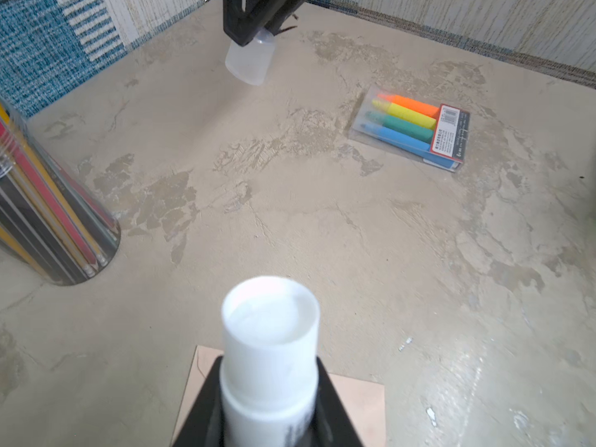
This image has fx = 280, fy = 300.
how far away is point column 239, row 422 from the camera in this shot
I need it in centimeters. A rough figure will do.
7 cm, roughly.
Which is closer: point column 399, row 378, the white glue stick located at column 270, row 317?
Looks like the white glue stick located at column 270, row 317.
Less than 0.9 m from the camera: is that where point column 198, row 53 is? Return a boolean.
true
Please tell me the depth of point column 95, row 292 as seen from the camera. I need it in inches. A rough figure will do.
Point column 95, row 292 sits about 10 in away.
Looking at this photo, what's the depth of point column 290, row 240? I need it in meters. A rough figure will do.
Roughly 0.30 m from the viewpoint.
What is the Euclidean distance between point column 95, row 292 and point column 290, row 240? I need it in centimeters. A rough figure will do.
20 cm
